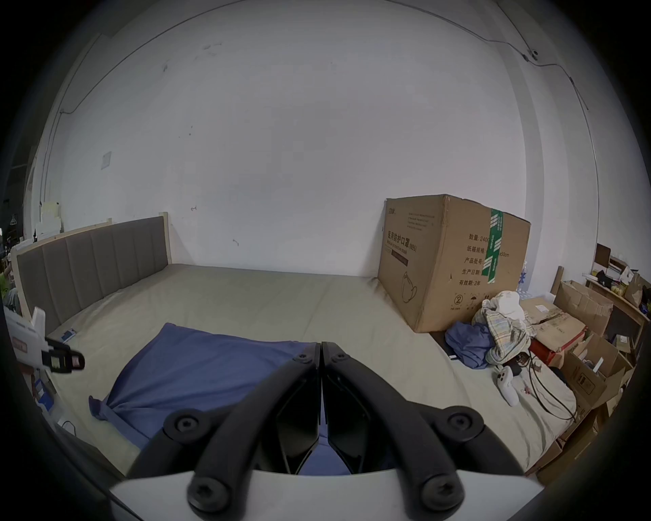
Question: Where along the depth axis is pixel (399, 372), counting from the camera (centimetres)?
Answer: around 44.5 centimetres

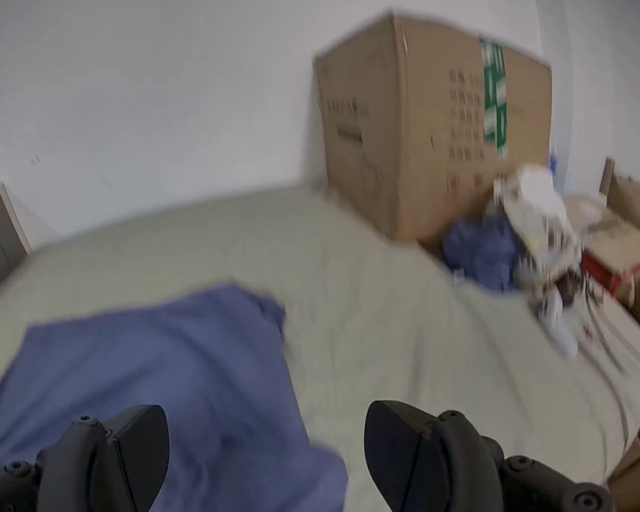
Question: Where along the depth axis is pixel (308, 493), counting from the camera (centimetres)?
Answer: around 20.4 centimetres

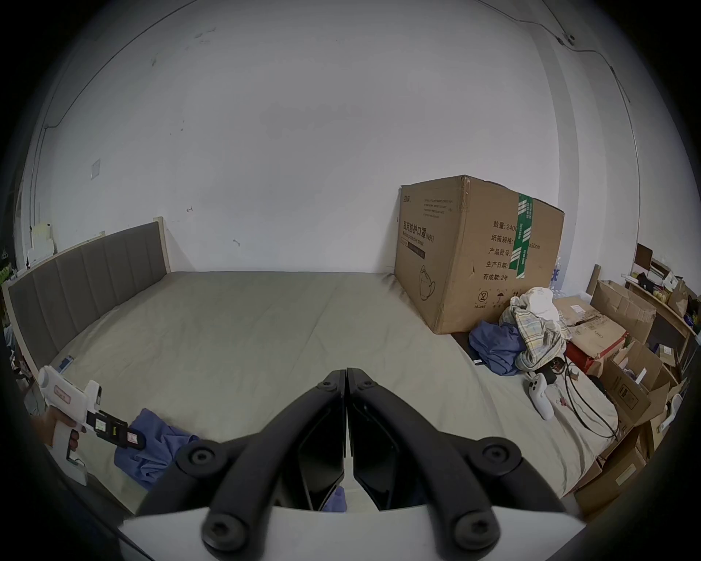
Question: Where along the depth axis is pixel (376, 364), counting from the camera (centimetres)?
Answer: around 50.1 centimetres

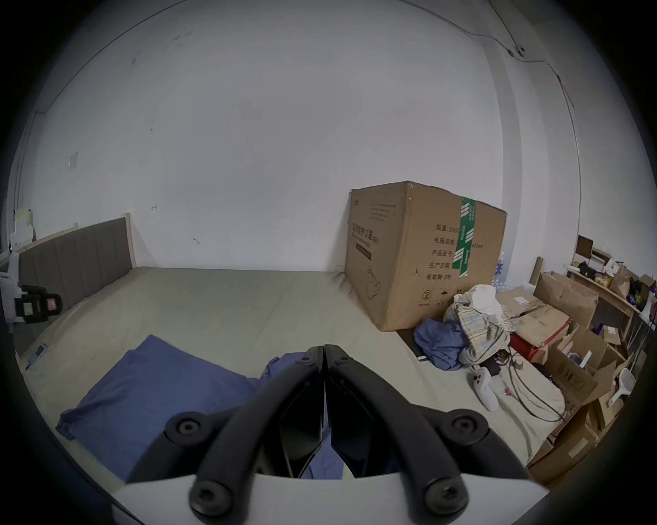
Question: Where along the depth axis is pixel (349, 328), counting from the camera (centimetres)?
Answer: around 63.6 centimetres

